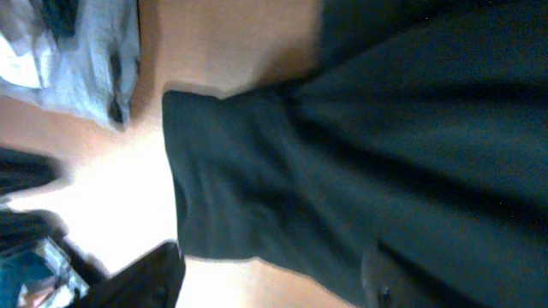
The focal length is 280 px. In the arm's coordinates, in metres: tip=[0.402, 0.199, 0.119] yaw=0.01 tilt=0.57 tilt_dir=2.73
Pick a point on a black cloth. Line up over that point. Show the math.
Black cloth: pixel (385, 151)
Where the gripper would land: (348, 182)
Offset right in the image ≈ 0.019 m
Offset up in the image ≈ 0.020 m
Image right, in the arm's axes = (cos(yaw), sin(yaw)) = (cos(0.01), sin(0.01)) = (1.000, 0.010)
Image up, in the arm's axes = (-sin(yaw), cos(yaw)) = (-0.010, 1.000)
Move = offset right · image right + offset up · image up = 0.019 · (1.000, 0.010) + 0.020 · (-0.010, 1.000) = (0.019, 0.020) m
New position = tip + move = (0.402, 0.199) + (0.019, 0.020) = (0.421, 0.219) m
Distance to move = √(0.019² + 0.020²) = 0.028 m
Already lined up (within 0.02 m)? 0.028 ≥ 0.02, so no
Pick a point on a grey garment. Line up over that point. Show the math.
Grey garment: pixel (90, 91)
Where the gripper would land: (348, 182)
Offset right in the image ≈ -0.273 m
Offset up in the image ≈ 0.058 m
Image right, in the arm's axes = (cos(yaw), sin(yaw)) = (cos(0.01), sin(0.01)) = (1.000, 0.010)
Image up, in the arm's axes = (-sin(yaw), cos(yaw)) = (-0.010, 1.000)
Move = offset right · image right + offset up · image up = -0.273 · (1.000, 0.010) + 0.058 · (-0.010, 1.000) = (-0.274, 0.055) m
New position = tip + move = (0.402, 0.199) + (-0.274, 0.055) = (0.128, 0.254) m
Distance to move = √((-0.274)² + 0.055²) = 0.279 m
Already lined up (within 0.02 m)? 0.279 ≥ 0.02, so no
